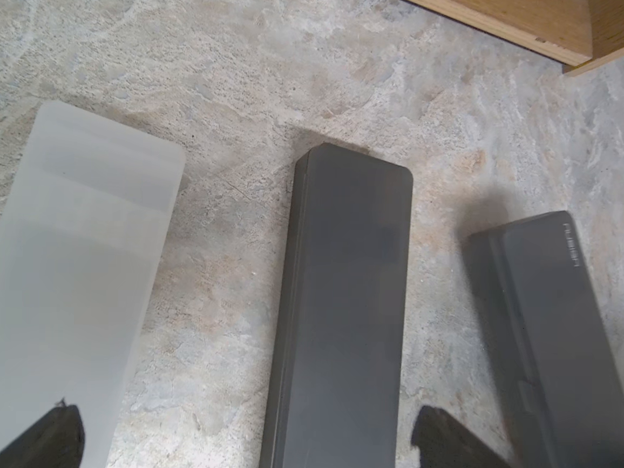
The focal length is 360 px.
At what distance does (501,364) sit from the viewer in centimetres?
26.8

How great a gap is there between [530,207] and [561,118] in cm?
8.6

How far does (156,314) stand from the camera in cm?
17.5

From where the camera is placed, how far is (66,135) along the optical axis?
0.452 ft

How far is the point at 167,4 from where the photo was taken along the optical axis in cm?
18.6

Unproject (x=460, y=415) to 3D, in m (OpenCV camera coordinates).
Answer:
(0.092, 0.109, 0.261)

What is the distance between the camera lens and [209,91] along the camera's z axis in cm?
19.5

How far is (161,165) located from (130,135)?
0.018m

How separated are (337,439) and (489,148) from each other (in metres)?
0.223

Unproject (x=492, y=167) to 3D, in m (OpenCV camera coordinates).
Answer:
(0.132, -0.048, 0.296)

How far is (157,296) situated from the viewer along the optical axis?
176 millimetres

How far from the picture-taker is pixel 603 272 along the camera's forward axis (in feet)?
1.137

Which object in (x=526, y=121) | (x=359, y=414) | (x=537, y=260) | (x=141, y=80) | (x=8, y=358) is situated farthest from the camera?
(x=526, y=121)

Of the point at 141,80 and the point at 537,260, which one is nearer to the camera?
the point at 141,80

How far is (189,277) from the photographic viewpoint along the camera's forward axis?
18.4cm

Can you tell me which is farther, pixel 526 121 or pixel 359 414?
pixel 526 121

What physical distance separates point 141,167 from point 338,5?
6.82 inches

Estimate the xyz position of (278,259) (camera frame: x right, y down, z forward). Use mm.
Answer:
(-21, 13, 209)

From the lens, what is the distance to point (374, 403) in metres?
0.204

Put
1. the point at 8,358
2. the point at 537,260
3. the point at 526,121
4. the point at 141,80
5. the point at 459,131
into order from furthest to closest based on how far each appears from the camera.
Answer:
the point at 526,121 → the point at 459,131 → the point at 537,260 → the point at 141,80 → the point at 8,358

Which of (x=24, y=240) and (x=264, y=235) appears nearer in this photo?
(x=24, y=240)

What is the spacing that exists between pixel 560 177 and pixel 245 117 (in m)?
0.271

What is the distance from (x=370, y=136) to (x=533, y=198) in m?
0.153
